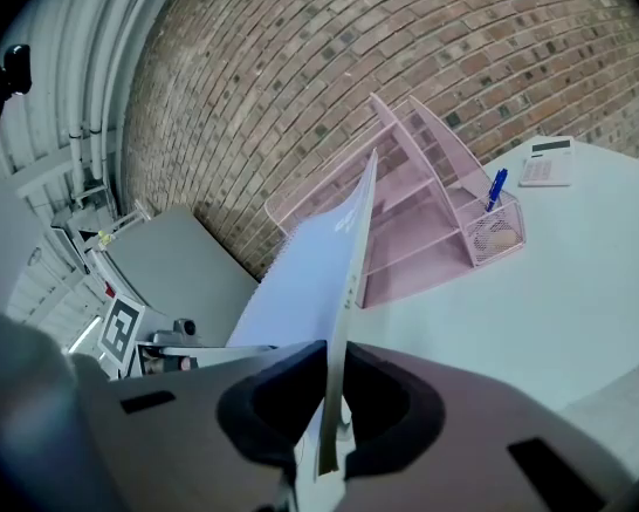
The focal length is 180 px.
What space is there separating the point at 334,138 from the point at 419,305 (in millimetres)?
562

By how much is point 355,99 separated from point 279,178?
40.4cm

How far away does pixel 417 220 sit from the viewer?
0.268 m

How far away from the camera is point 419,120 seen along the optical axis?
402 mm

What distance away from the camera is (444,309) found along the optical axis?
0.220 meters

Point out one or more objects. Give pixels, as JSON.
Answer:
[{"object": "notebook", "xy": [325, 282]}, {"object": "organizer", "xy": [425, 195]}]

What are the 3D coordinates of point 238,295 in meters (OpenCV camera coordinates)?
(-0.435, 0.211, 0.896)

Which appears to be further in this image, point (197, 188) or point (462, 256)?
point (197, 188)

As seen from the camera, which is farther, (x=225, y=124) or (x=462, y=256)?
(x=225, y=124)

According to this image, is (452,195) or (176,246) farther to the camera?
(176,246)

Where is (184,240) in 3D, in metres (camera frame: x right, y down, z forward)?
(-0.701, -0.078, 0.805)

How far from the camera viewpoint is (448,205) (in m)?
0.189

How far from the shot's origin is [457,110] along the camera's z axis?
0.344 m

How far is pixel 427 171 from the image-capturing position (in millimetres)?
179

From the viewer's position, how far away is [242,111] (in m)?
0.558

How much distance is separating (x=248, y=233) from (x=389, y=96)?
85.5cm

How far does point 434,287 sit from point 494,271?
9.8cm

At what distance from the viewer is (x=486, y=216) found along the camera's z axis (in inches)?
7.33
